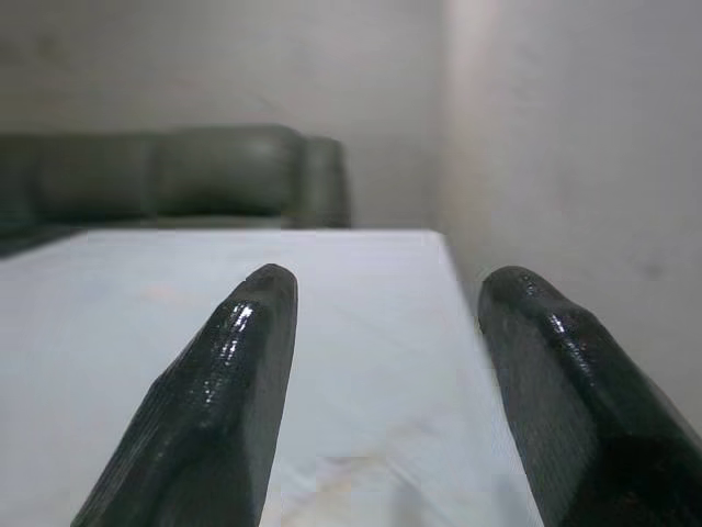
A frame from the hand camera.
Estimate the distance from the camera to point column 434, row 423. Round it.

Looks like 30 cm.

Tell me the distance between the camera and point column 463, row 313. Round it.

About 49 cm from the camera.

what depth is point column 460, row 361 at
Round it.

Around 38 cm.

Point column 505, row 198 is how far from the camera? Round it.

Point column 505, row 198 sits about 81 cm away.

Point column 463, row 313 to point column 555, row 376, how far? Round it.

Looks like 43 cm.

Is point column 555, row 376 out past 4 cm from the camera? Yes or no?

Yes

Say the depth of point column 355, row 251. Round it.

It's 79 cm away.

I need to know if point column 204, row 249 is closer than 40 cm to the camera. Yes or no?

No

